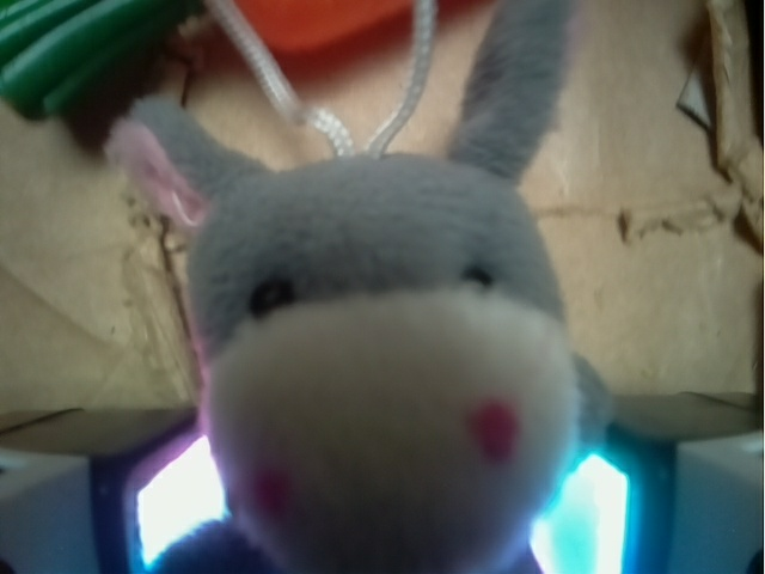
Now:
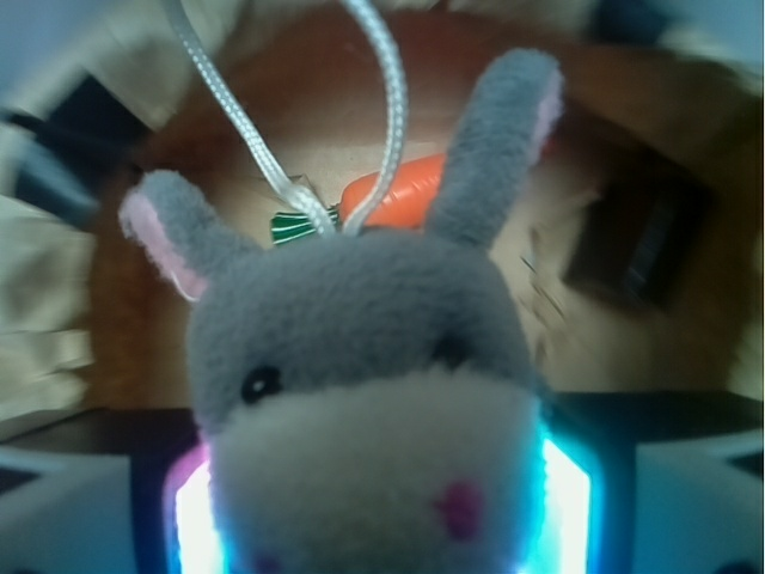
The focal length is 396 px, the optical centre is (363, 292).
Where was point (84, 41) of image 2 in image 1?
out of view
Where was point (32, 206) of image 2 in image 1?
out of view
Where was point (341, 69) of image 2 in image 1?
out of view
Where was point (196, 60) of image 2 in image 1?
out of view
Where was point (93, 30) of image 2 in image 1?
out of view
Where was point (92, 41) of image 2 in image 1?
out of view
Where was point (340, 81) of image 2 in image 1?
out of view
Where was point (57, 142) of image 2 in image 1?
out of view
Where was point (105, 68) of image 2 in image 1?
out of view
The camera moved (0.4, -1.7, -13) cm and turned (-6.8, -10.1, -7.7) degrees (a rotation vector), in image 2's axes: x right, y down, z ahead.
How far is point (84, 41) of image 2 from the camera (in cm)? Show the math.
Match in image 1: out of view, so can't triangulate
Depth by eye: about 9.0 cm
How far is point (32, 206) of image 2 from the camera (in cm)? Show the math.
Match in image 1: out of view, so can't triangulate
Depth by eye: about 9.5 cm
